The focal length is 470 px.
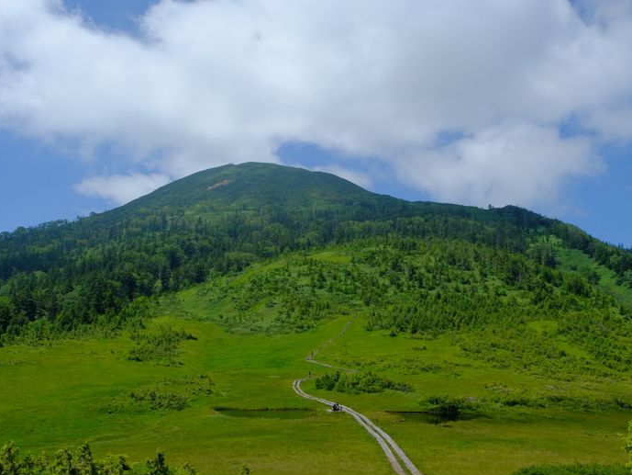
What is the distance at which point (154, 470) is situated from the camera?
103ft

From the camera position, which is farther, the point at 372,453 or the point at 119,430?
the point at 119,430

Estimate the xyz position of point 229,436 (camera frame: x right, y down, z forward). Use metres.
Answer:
(-11.10, 26.46, 62.91)

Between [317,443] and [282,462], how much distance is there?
33.7ft

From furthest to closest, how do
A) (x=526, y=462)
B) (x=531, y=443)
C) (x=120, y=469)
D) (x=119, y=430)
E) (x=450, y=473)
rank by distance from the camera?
(x=119, y=430) → (x=531, y=443) → (x=526, y=462) → (x=450, y=473) → (x=120, y=469)

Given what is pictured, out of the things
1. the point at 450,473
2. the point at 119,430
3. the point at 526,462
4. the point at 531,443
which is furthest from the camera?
the point at 119,430

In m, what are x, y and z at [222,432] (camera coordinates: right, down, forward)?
(-12.72, 27.27, 66.47)

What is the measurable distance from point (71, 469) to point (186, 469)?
612 centimetres

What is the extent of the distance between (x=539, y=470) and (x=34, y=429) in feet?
222

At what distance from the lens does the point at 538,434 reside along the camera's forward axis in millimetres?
65747

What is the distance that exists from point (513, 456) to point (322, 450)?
21.3 m

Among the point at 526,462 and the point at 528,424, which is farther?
the point at 528,424

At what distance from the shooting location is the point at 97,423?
7500 cm

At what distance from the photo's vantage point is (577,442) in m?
59.7

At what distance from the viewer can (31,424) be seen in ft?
236

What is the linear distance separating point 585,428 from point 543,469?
5136 cm

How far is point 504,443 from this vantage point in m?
58.4

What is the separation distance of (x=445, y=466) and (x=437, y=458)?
147 inches

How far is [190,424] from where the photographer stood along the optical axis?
73421 millimetres

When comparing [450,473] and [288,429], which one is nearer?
[450,473]

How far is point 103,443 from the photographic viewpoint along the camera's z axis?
205 feet

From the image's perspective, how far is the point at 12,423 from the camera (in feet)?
239

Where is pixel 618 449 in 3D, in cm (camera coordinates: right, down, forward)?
(3823, 2684, 5532)
